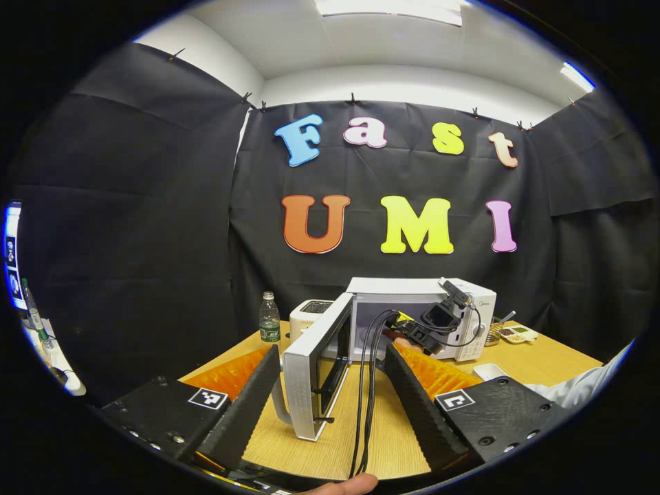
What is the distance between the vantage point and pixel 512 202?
0.79 m

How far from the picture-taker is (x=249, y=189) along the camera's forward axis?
952 millimetres

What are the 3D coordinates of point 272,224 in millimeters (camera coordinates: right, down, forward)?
(-256, -117, 951)

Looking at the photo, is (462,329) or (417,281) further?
(417,281)

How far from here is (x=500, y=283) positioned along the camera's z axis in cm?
78.4

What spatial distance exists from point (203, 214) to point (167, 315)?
491 mm

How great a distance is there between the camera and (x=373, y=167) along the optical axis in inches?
37.32

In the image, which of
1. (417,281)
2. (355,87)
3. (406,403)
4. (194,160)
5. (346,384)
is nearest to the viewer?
(406,403)

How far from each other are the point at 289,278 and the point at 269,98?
1.28 metres

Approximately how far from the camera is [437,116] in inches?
35.43

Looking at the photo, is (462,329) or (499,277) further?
(499,277)

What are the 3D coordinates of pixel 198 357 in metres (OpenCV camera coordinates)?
(-0.574, 0.529, 0.710)

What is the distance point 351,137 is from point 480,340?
3.592ft

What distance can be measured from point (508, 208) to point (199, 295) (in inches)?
57.79

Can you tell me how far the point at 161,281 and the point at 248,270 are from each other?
0.41 m

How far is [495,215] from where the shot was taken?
804 mm

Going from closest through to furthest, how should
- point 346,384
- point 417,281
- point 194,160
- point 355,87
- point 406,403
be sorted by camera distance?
point 406,403, point 346,384, point 417,281, point 194,160, point 355,87

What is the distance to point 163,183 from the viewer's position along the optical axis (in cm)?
62.3

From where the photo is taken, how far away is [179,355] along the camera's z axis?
632 millimetres

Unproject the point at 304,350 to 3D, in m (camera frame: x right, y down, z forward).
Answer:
(-0.026, 0.116, 0.195)

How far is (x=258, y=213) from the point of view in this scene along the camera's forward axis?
94.5 cm

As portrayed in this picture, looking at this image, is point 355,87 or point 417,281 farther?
point 355,87

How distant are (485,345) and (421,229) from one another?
0.60 meters
